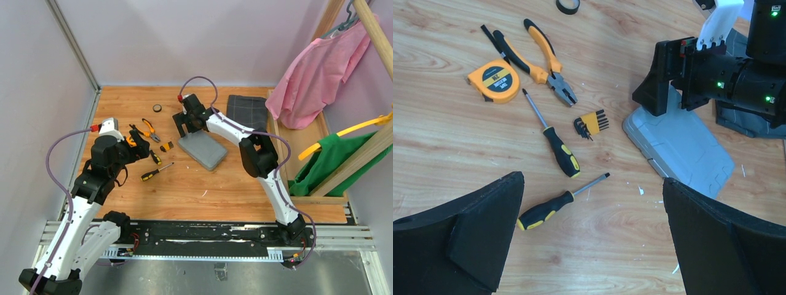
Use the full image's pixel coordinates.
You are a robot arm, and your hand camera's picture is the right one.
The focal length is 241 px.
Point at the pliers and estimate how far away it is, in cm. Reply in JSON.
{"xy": [555, 65], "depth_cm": 38.0}
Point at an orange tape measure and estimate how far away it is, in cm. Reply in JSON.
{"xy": [494, 80], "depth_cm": 34.0}
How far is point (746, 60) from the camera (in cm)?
27.2
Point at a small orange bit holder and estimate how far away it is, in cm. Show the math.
Position in the image: (590, 123)
Opposite edges: (586, 114), (596, 134)
Apparent size = √((596 - 586)² + (134 - 114)²) = 22 px
Actual size ≈ 3.6 cm
Distance = focal length · actual size / apparent size = 241 · 3.6 / 22 = 39.4 cm
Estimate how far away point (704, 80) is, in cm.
30.8
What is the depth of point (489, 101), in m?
0.351
